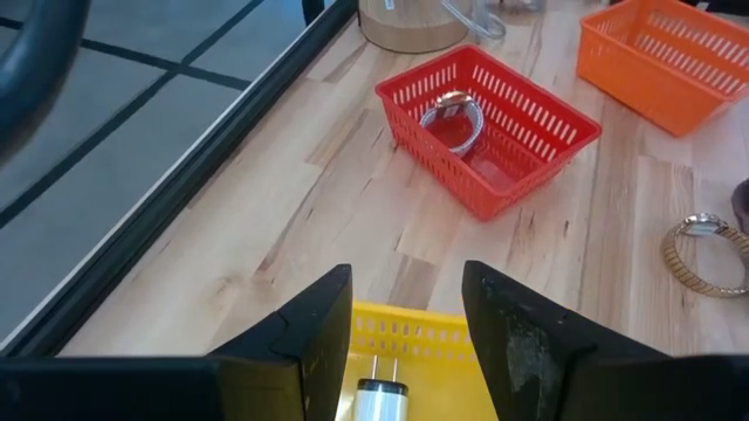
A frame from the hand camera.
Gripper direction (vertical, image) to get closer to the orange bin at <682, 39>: up.
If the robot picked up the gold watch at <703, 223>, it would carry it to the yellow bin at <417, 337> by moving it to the left in the frame.
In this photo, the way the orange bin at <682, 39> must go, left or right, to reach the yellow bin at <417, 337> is left.
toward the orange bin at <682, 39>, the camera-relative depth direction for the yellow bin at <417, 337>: farther
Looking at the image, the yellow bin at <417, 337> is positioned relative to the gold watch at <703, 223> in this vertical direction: down.
